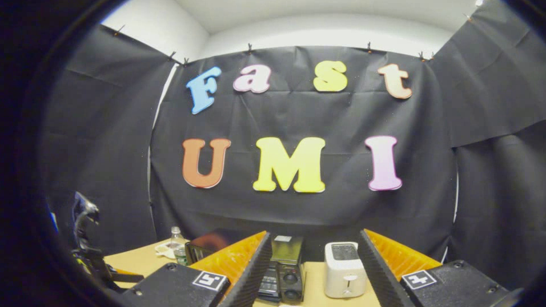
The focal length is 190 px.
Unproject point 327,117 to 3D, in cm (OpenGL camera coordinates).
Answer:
(27.9, 21.5, -91.5)

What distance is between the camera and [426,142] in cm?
72.1

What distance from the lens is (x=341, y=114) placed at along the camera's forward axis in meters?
0.904

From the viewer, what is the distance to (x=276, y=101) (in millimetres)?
998

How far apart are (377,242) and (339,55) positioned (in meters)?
1.223

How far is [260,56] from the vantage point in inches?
43.22

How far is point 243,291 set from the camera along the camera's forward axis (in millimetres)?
66

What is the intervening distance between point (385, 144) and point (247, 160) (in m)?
0.721

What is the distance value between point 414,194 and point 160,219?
1.483m

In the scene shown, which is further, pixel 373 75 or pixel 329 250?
pixel 373 75

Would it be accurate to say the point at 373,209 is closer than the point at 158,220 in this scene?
Yes

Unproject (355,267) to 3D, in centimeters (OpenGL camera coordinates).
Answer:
(21.5, -36.8, -38.3)

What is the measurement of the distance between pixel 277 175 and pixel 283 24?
5.197 ft

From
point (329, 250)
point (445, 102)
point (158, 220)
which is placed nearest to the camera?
point (329, 250)

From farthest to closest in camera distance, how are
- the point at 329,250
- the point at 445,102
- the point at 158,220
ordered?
1. the point at 158,220
2. the point at 445,102
3. the point at 329,250

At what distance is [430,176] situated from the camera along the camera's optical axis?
0.674 m

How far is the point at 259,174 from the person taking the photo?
0.944 m

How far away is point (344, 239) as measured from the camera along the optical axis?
2.464ft

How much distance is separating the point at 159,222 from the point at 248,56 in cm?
137.9

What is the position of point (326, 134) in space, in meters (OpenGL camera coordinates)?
(0.273, 0.113, -0.907)

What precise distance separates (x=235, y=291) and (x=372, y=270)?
8.5cm

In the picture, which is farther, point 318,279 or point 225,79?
point 225,79

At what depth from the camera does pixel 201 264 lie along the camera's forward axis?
85 millimetres
